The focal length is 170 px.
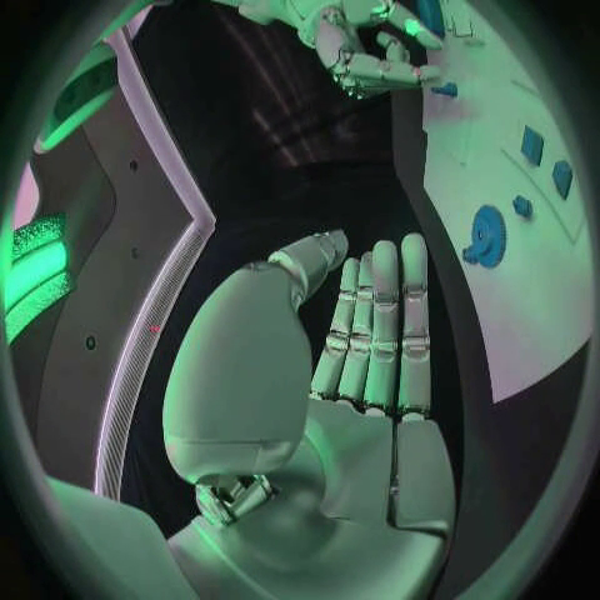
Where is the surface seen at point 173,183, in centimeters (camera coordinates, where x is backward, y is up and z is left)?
(-103.4, 77.0, 105.9)

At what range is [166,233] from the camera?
1.103m

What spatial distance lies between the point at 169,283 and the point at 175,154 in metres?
0.859

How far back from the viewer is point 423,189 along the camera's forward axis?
0.835 feet

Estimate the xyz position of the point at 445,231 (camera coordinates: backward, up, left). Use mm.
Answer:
(-196, 83, -220)

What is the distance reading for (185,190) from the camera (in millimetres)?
1129

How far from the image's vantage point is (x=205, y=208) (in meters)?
1.296

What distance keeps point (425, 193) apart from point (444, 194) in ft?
0.264

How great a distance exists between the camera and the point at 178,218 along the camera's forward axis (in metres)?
1.150

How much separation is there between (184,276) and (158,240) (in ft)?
1.125

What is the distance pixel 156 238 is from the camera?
3.416 ft

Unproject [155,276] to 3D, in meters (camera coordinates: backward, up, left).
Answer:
(-1.079, 0.150, 1.193)

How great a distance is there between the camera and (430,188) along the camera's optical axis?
220 millimetres

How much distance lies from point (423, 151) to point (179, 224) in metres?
1.612

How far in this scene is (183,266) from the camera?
1.181 m

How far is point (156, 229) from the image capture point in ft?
3.371
